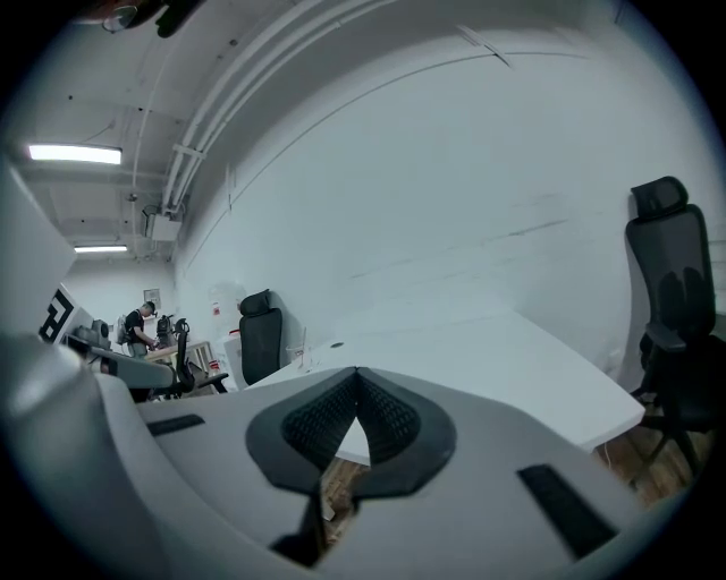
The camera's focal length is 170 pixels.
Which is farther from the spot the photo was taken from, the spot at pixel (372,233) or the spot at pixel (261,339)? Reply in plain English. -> It's the spot at pixel (261,339).
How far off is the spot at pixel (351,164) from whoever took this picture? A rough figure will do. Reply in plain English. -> Looks like 32 in.
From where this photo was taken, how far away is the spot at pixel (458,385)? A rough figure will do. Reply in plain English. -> Roughly 12 in.
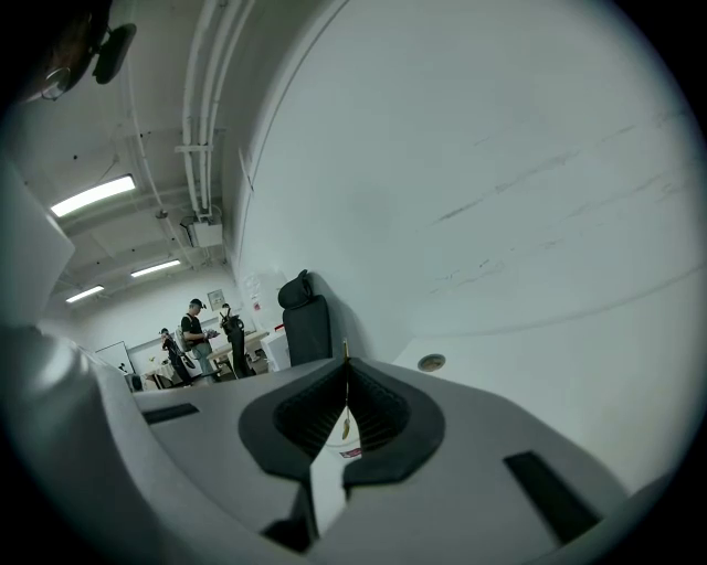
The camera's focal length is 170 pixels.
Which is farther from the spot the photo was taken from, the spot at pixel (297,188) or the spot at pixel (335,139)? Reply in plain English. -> It's the spot at pixel (297,188).
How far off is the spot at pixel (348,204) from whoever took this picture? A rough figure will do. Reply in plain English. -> Looks like 22 in.
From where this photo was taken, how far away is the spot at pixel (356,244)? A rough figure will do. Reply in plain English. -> Roughly 23 in.
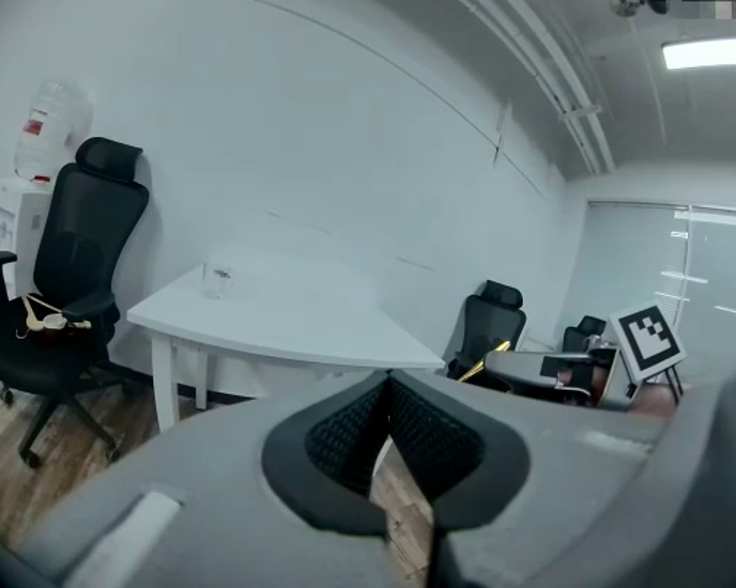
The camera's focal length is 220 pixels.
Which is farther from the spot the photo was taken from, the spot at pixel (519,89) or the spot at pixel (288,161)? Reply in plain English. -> It's the spot at pixel (519,89).
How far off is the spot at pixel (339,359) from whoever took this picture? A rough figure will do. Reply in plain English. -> Looks like 23 in.
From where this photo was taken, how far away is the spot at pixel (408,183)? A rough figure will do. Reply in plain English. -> Roughly 45 in.
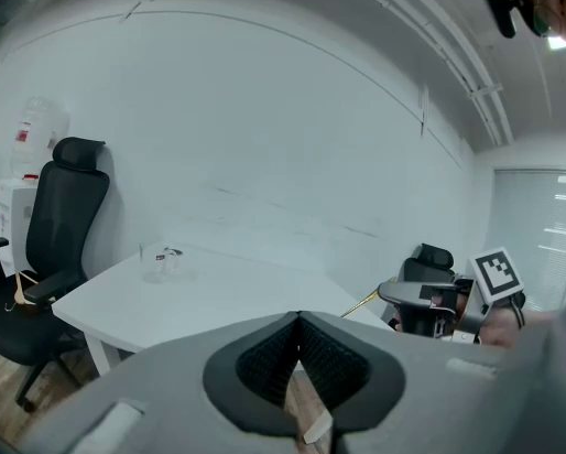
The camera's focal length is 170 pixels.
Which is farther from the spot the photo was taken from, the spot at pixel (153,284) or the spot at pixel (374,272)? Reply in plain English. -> It's the spot at pixel (374,272).
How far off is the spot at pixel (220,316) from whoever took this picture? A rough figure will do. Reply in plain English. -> Looks like 14 in.
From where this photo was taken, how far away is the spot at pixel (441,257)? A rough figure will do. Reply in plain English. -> Roughly 40 in.
